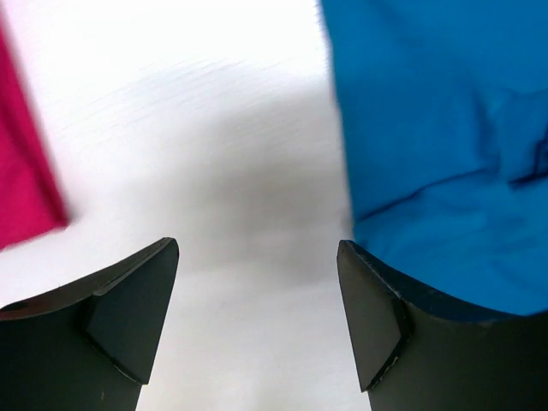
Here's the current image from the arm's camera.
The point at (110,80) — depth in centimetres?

Approx. 20.9 centimeters

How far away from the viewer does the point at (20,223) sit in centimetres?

Approx. 23.7 centimeters

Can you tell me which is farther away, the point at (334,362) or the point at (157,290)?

The point at (334,362)

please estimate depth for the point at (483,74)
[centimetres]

Approx. 19.1 centimeters

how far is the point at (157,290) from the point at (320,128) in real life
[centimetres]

Approx. 14.3 centimeters

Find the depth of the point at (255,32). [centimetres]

Approx. 19.3 centimeters

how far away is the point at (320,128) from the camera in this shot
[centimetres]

Approx. 21.6 centimeters

